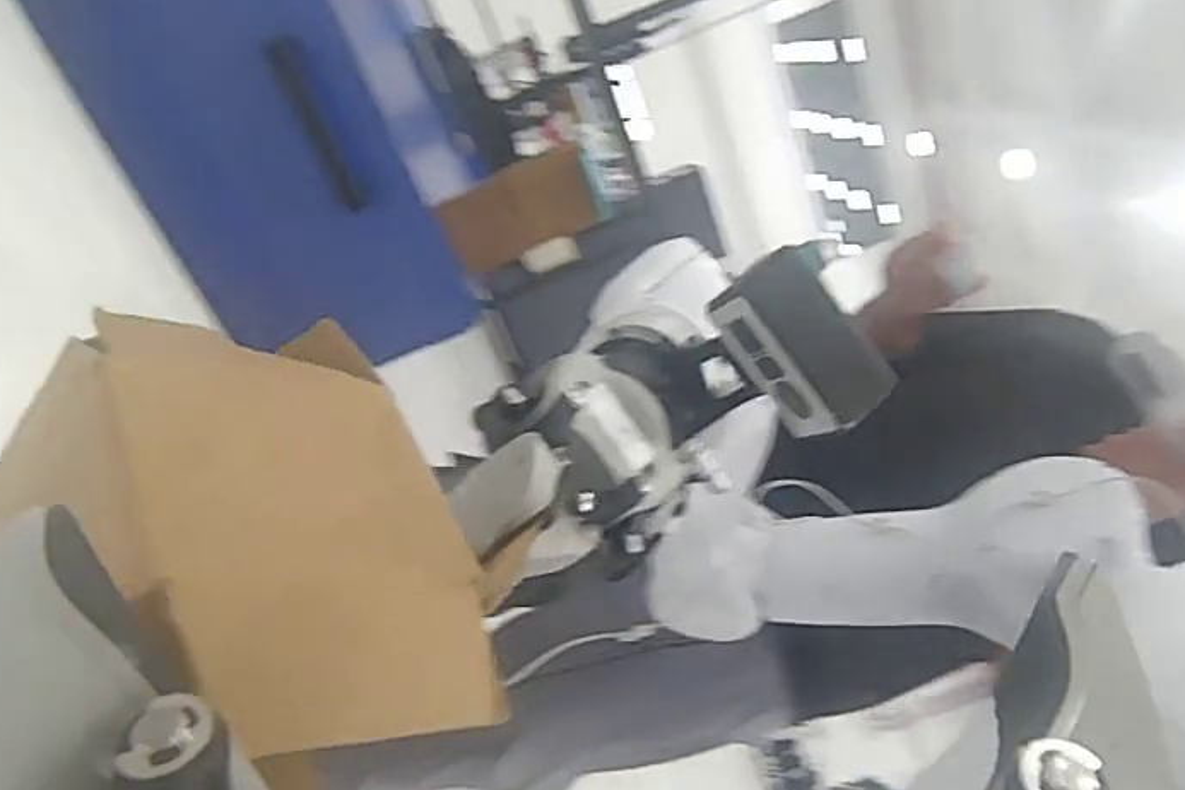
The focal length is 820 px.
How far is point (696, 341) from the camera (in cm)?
38.3
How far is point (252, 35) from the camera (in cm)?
63.9
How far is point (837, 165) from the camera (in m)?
6.017
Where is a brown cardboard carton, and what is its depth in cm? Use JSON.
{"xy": [532, 200], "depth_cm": 86.7}
